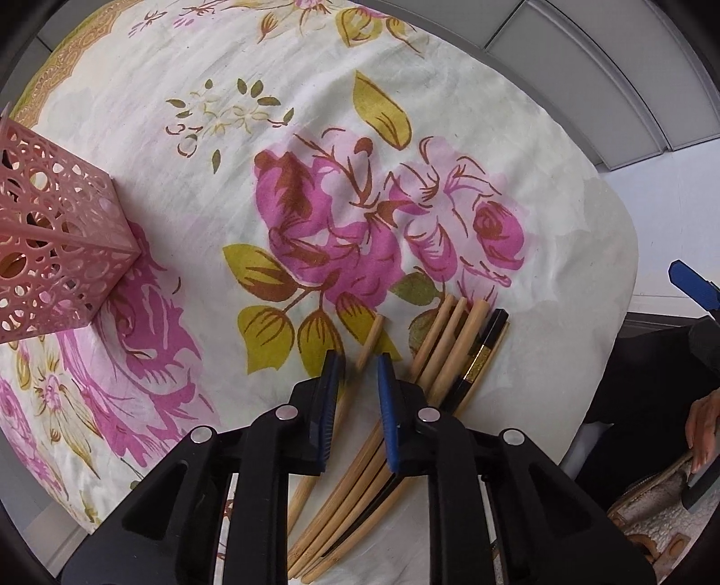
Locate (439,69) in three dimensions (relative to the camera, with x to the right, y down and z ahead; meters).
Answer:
(0.049, -0.139, 0.124)

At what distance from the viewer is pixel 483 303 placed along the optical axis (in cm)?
12.7

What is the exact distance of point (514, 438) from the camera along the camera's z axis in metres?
0.063

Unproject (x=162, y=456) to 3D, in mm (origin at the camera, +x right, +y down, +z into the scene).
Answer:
(-118, 96, 112)

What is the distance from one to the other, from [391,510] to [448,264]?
147 mm

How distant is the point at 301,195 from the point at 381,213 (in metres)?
0.038

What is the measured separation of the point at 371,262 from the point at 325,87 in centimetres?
9.9

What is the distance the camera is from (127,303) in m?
0.110

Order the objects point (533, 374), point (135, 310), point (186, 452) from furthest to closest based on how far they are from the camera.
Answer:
point (533, 374)
point (135, 310)
point (186, 452)

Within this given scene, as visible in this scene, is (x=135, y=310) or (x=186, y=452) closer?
(x=186, y=452)

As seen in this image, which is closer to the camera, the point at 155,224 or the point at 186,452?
the point at 186,452

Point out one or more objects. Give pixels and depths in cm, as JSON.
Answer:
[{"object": "black chopstick", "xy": [488, 349], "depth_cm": 12.9}, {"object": "flowered tablecloth", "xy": [450, 135], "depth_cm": 12.7}, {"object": "single wooden chopstick", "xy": [371, 335], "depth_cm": 12.4}]

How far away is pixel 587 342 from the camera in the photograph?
143 millimetres

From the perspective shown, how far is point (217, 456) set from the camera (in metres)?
0.060

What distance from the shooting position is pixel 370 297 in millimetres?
126

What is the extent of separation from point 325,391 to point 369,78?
0.156m

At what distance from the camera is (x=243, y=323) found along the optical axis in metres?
0.119

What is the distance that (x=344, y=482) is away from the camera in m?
0.123
